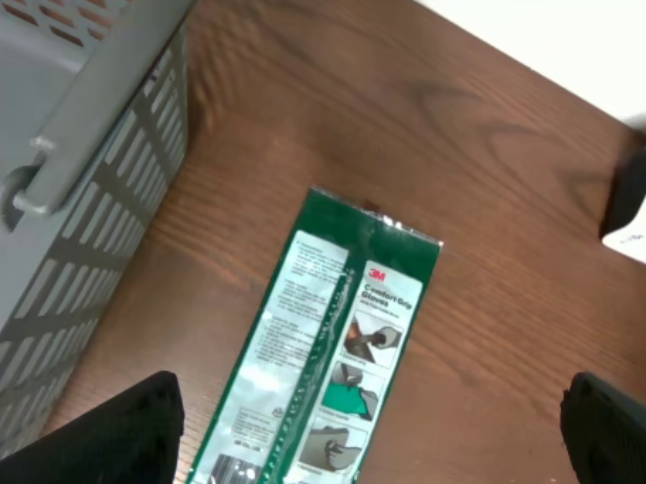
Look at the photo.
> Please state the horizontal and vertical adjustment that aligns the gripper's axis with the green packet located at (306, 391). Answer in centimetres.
5.5 cm left; 22.4 cm down.
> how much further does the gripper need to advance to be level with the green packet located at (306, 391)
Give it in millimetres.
225 mm.
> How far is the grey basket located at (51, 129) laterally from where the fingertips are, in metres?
0.095 m left.
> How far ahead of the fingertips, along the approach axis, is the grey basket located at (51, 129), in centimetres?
6.5 cm.
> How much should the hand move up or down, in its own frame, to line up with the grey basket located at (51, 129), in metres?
0.040 m up.
